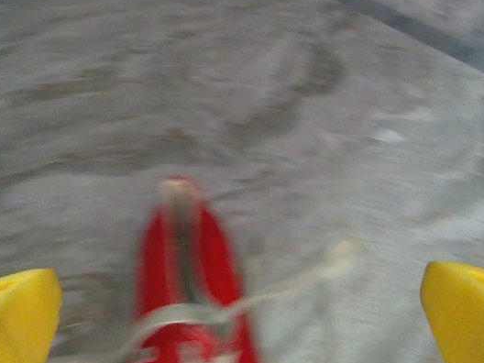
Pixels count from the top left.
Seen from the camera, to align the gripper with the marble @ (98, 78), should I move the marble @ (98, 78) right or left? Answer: right
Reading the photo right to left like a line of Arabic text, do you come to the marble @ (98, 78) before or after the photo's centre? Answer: after
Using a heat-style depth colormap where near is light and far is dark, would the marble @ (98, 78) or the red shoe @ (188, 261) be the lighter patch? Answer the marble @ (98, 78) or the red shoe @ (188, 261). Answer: the red shoe
